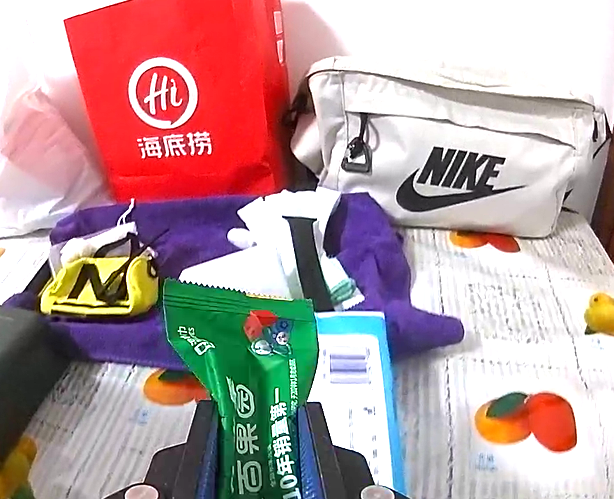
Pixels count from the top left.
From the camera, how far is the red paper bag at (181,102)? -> It's 44.3 cm away.
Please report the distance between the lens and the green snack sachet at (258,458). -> About 10.1 cm.
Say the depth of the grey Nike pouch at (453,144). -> Close to 41.7 cm.
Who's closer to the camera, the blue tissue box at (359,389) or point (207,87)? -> Closer: the blue tissue box at (359,389)
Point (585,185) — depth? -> Depth: 56.0 cm.
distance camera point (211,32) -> That's 39.7 cm.
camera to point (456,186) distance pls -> I'd say 43.0 cm.
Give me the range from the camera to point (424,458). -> 24.7 cm from the camera.
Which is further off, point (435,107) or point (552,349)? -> That would be point (435,107).
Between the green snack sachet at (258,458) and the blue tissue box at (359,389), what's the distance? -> My estimate is 13.4 cm.
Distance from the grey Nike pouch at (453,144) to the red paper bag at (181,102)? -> Just about 29.1 cm.
